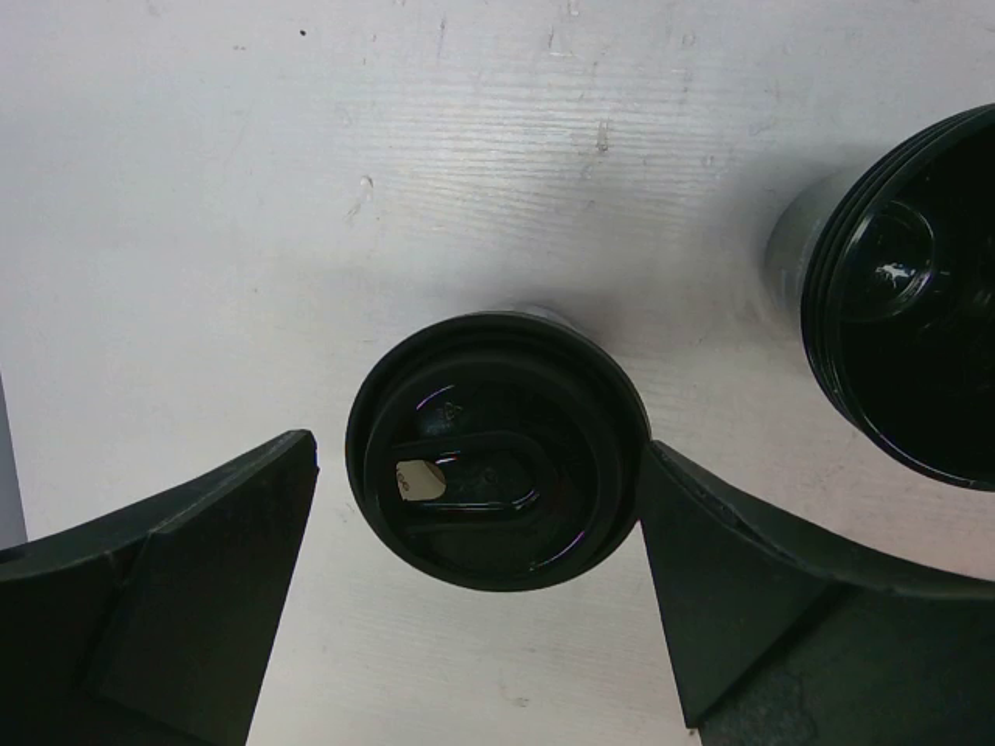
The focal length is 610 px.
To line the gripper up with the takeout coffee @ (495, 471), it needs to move 0.5 cm right.
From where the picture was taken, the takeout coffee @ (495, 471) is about 16.4 cm away.
